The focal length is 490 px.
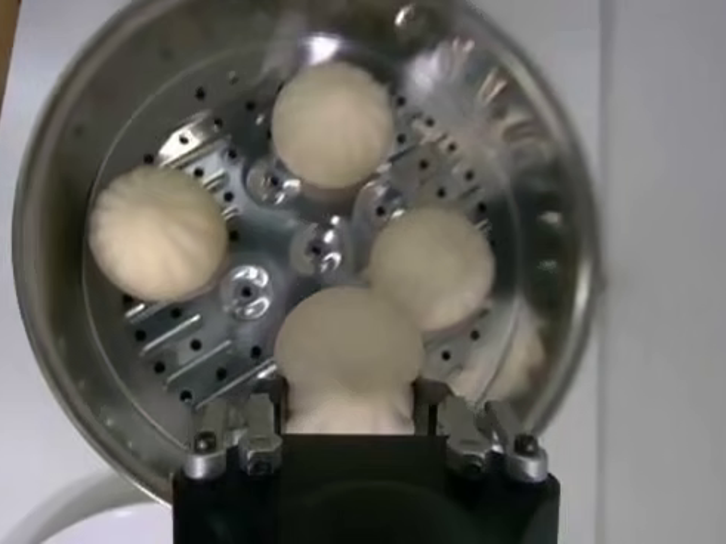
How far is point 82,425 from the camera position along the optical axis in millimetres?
203

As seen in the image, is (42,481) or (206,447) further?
(42,481)

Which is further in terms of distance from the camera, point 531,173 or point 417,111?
point 417,111

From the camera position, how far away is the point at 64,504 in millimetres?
385

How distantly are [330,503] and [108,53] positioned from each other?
0.228 metres

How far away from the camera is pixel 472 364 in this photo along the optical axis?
31.0 cm

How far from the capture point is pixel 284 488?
0.454 ft

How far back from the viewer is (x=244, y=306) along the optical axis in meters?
0.294

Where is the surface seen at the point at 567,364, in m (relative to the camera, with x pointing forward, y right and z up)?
(0.254, 0.103, -0.047)

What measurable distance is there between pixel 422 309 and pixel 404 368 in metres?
0.063

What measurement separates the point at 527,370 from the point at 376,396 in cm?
10.0

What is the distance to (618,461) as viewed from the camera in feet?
1.584

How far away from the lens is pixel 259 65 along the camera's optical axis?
312 mm

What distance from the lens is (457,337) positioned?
0.311 metres

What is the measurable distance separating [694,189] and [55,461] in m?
0.671

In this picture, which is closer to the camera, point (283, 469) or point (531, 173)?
point (283, 469)

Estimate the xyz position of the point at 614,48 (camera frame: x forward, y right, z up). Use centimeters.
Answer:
(54.3, 27.1, 24.2)

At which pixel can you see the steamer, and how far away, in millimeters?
(40,222), 222 millimeters
